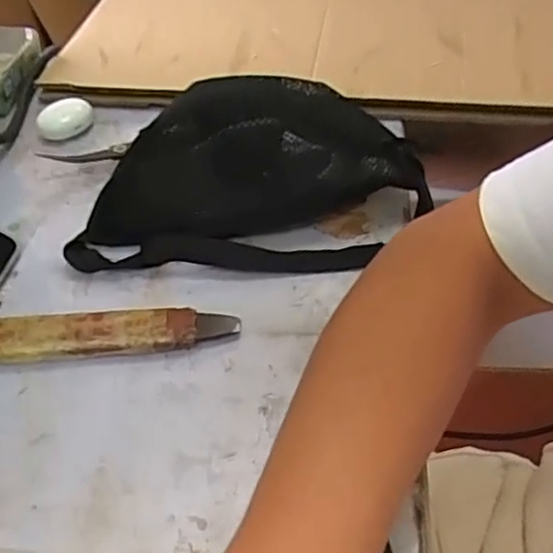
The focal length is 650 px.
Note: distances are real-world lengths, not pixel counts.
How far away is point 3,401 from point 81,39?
0.47 metres

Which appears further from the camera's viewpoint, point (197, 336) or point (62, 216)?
point (62, 216)

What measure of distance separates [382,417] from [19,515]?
240mm

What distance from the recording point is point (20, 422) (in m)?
0.43

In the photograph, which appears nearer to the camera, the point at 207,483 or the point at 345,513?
the point at 345,513

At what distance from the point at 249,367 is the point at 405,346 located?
0.561ft

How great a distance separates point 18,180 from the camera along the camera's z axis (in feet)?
2.03

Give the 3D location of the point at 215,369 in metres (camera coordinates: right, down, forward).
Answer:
(-0.043, 0.065, 0.455)

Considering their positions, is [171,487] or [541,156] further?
[171,487]

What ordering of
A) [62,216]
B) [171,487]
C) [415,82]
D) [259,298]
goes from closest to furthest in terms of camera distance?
[171,487]
[259,298]
[62,216]
[415,82]

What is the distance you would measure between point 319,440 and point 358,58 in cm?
49.6

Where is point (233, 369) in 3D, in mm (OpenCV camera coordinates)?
(-30, 65, 454)

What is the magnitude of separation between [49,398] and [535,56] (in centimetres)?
56.8

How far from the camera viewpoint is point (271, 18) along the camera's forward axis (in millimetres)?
781

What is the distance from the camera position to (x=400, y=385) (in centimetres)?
29.7

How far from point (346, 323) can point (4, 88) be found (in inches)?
20.54

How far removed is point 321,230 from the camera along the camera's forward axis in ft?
1.79

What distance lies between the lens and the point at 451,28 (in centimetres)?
72.8

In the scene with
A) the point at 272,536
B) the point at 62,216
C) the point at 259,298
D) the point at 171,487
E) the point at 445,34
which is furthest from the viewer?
the point at 445,34

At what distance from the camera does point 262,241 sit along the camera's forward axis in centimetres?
53.2

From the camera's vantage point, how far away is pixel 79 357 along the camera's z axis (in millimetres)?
460

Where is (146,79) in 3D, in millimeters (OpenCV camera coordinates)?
(-135, -206, 672)

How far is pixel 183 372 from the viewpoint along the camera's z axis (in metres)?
0.45
